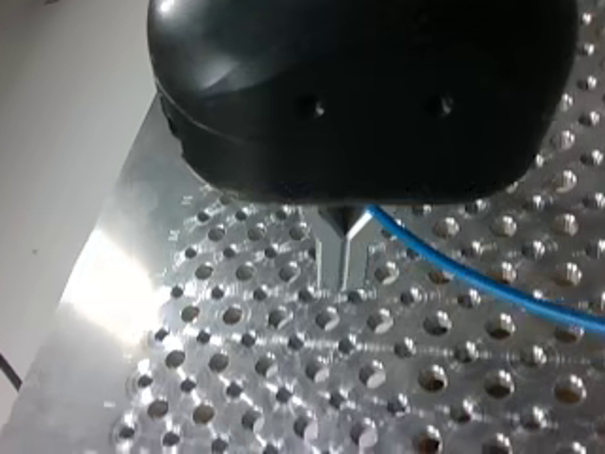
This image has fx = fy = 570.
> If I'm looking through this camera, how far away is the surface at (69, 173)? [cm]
About 152.1 cm.
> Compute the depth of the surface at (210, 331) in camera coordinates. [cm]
About 22.9 cm.
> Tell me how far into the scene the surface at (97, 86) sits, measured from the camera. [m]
About 1.709 m.
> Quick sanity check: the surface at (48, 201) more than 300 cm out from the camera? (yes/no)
No.
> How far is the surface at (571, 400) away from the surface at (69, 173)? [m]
About 1.531 m.
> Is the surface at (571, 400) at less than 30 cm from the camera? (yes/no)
Yes.
